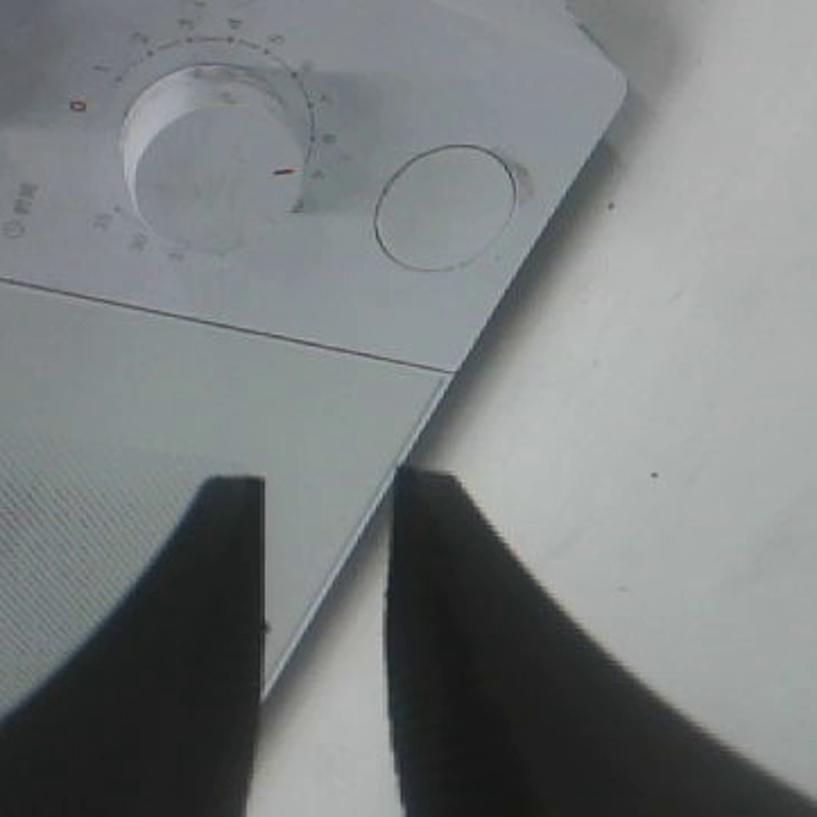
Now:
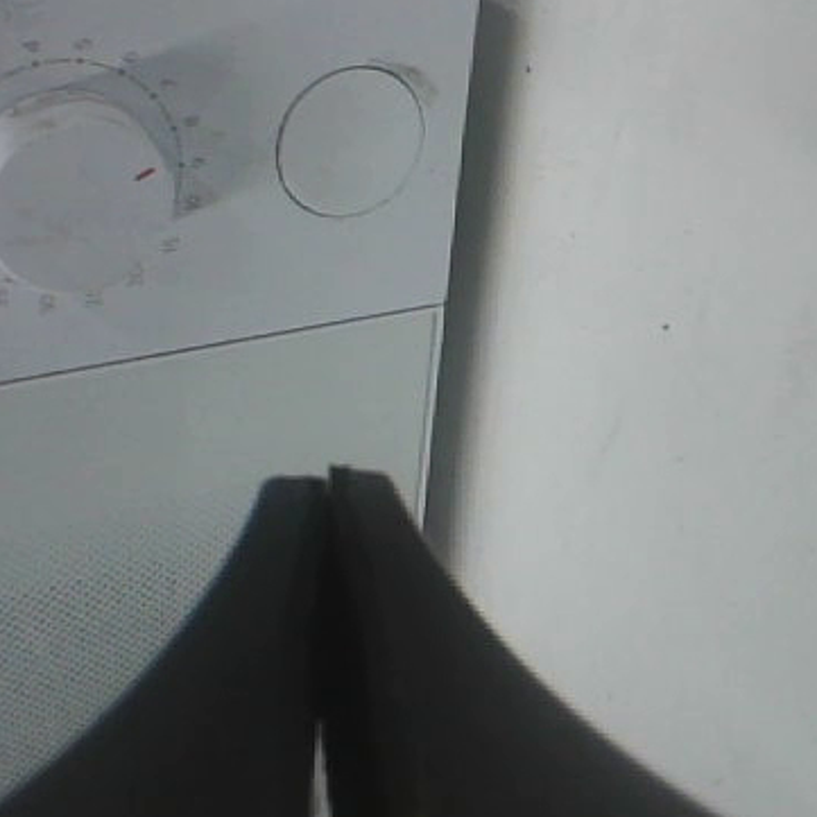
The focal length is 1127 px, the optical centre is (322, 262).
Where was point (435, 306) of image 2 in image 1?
[446, 373]
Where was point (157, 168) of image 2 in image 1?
[295, 171]
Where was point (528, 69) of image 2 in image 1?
[612, 206]
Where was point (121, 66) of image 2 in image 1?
[296, 70]
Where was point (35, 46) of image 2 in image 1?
[236, 25]
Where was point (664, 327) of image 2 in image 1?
[654, 472]
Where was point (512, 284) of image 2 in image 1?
[519, 380]
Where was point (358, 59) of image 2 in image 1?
[485, 143]
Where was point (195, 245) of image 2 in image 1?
[282, 242]
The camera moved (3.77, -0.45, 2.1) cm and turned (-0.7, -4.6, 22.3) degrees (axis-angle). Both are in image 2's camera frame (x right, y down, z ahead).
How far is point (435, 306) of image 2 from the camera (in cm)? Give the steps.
In image 1: (446, 373)
Lens distortion: small
Without the rotation = (446, 373) rotated by (0.7, 4.6, -22.3) degrees = (567, 287)
Shift in x = 567 - 435 = 132 px
Pixels from centre = 567 - 322 = 245 px
Depth = (focal length · move right - pixels from centre · move ahead) / shift = (1127 · 3.77 - 245 · 2.1) / 132 = (4248.79 - 514.5) / 132 = 3734.29 / 132 = 28.3 cm
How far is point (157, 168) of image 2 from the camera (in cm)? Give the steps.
In image 1: (295, 171)
Lens distortion: small
Without the rotation = (295, 171) rotated by (0.7, 4.6, -22.3) degrees = (348, 157)
Shift in x = 348 - 157 = 191 px
Pixels from centre = 348 - 322 = 26 px
Depth = (focal length · move right - pixels from centre · move ahead) / shift = (1127 · 3.77 - 26 · 2.1) / 191 = (4248.79 - 54.6) / 191 = 4194.19 / 191 = 22.0 cm
